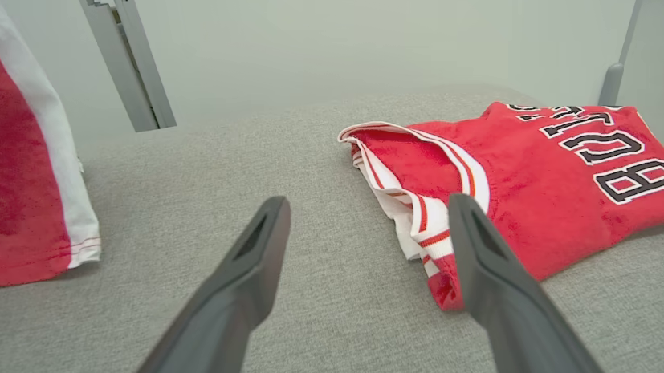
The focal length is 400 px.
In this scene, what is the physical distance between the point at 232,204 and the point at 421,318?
163 mm

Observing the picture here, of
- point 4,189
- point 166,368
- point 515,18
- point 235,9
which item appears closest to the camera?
point 166,368

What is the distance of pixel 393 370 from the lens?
195 mm

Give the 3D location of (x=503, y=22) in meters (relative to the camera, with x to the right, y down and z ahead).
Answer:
(0.339, -0.325, 0.753)

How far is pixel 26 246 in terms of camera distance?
0.852 feet

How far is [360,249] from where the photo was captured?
0.257m

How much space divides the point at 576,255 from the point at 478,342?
3.35 inches

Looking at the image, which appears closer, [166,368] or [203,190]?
[166,368]

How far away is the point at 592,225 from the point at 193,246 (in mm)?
255

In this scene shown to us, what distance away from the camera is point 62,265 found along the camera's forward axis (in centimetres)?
25.6

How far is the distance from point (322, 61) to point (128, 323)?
61.0 cm

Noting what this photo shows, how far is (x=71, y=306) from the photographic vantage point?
23.9 centimetres

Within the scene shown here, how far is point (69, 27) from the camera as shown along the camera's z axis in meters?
0.644

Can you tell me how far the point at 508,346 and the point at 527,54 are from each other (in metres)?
0.880

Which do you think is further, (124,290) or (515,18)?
(515,18)

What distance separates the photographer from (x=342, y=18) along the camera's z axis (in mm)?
703

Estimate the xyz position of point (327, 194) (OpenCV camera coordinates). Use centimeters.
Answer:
(-0.3, 0.6, 30.5)

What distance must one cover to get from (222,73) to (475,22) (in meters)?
0.493

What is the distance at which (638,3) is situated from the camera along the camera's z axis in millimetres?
783

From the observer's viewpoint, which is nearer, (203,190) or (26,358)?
(26,358)

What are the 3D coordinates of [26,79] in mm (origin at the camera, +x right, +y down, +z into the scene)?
(-179, -63, 234)

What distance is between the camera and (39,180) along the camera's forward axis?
254 mm

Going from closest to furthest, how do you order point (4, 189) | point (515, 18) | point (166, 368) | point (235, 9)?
1. point (166, 368)
2. point (4, 189)
3. point (235, 9)
4. point (515, 18)
